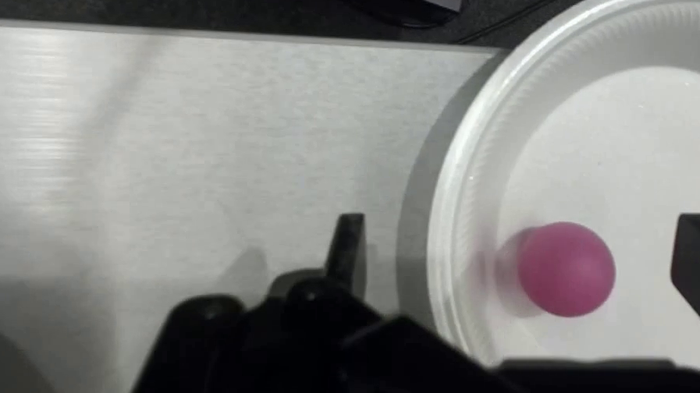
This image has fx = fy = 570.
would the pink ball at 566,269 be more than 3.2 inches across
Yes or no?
No.
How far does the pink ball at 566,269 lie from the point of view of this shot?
8.8 inches.
